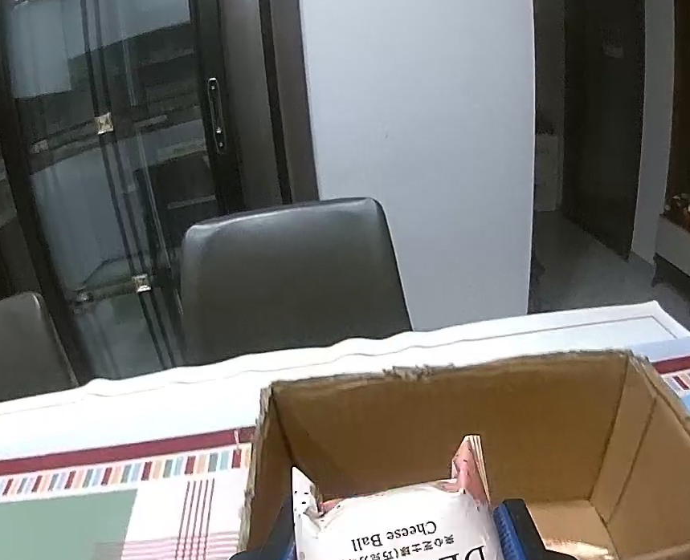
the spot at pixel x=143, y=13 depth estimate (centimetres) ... 116.5
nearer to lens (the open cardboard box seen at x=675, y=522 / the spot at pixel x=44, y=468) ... open cardboard box seen at x=675, y=522
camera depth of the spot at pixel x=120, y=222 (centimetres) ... 140.4
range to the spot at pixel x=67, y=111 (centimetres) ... 124.6
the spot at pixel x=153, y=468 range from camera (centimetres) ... 45.0
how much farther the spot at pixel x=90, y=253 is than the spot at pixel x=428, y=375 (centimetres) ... 115.4
